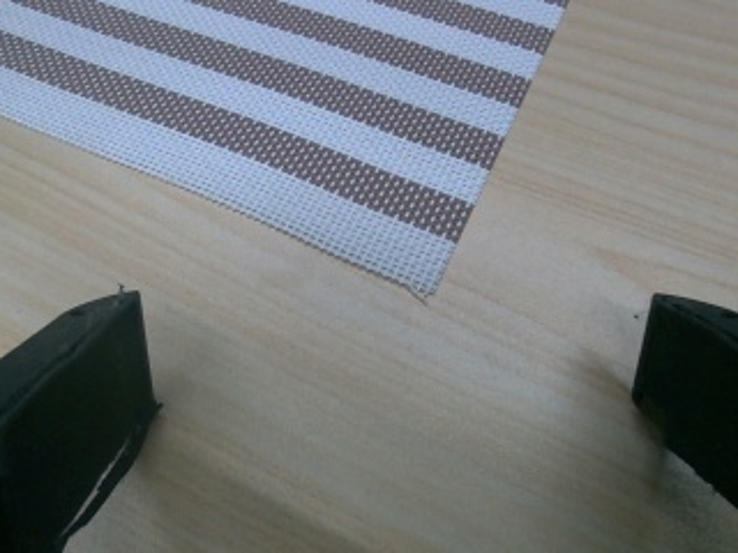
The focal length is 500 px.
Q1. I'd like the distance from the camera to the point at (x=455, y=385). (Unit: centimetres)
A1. 9.9

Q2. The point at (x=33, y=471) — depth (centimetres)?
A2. 5.6

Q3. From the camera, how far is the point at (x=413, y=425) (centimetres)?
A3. 9.5

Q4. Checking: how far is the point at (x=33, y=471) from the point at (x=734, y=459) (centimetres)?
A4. 8.9

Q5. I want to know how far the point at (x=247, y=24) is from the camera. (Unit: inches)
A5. 5.7

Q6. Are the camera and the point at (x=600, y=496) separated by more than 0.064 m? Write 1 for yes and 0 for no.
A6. 1

